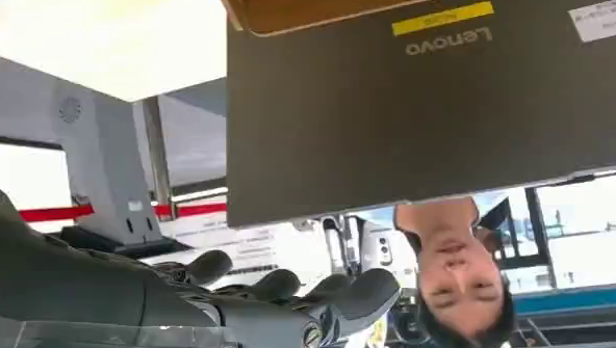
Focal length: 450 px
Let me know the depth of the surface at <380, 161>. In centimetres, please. 31.6
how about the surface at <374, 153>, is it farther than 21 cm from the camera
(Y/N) Y
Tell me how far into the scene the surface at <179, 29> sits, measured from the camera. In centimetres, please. 51.4
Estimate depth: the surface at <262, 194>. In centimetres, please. 32.9
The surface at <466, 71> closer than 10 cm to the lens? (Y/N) N
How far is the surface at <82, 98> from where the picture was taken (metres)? 1.419
